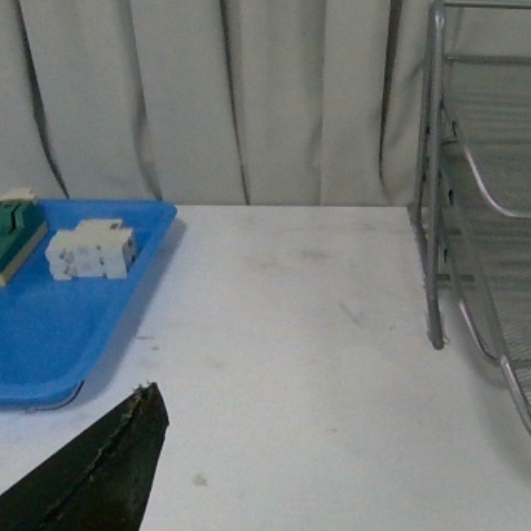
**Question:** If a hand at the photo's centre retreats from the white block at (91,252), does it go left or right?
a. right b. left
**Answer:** a.

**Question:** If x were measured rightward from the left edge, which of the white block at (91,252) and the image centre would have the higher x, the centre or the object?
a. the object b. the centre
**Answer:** b.

